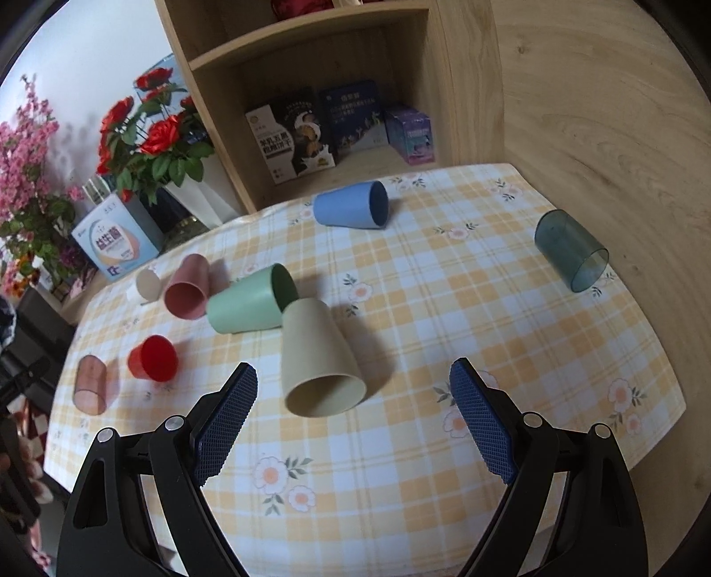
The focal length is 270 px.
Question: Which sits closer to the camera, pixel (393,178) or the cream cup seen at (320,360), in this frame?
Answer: cream cup seen at (320,360)

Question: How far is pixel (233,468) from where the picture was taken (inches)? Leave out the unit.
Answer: 8.8

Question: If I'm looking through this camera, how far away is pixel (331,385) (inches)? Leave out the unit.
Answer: 10.0

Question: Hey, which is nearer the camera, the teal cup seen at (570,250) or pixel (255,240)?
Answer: teal cup seen at (570,250)

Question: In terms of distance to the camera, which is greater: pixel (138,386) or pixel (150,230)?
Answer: pixel (150,230)

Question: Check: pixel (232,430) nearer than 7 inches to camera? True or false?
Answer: True.

